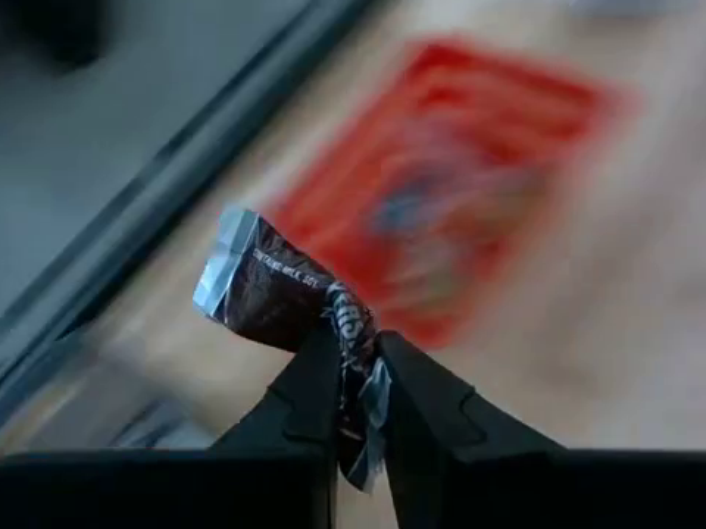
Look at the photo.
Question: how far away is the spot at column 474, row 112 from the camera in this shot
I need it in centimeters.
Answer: It's about 28 cm away.

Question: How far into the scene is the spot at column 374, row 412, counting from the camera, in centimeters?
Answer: It's roughly 9 cm from the lens.

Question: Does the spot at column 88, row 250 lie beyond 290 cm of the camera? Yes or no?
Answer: No

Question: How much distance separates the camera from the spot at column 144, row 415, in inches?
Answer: Roughly 11 in.

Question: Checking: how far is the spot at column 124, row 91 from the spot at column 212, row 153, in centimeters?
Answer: They're about 158 cm apart.

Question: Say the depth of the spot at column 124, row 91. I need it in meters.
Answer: That's 1.64 m.

